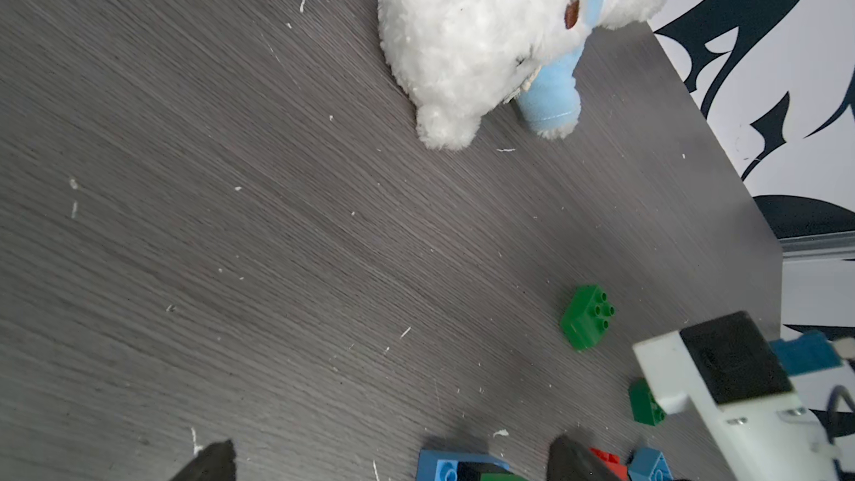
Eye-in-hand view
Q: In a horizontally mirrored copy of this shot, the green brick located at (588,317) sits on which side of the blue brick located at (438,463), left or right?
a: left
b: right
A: a
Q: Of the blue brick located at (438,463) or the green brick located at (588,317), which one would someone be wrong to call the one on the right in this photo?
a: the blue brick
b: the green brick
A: a
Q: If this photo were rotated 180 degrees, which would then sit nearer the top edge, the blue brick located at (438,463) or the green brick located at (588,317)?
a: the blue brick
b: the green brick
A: a
